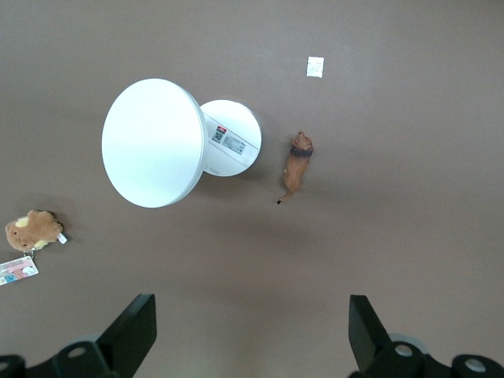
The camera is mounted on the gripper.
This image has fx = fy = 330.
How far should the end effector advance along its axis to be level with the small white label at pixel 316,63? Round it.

37 cm

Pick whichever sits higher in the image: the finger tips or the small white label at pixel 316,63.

The small white label at pixel 316,63

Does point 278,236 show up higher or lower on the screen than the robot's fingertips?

Higher

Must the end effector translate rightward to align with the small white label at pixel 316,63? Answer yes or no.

Yes

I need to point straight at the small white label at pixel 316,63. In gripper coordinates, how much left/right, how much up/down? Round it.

Right 7 cm, up 21 cm

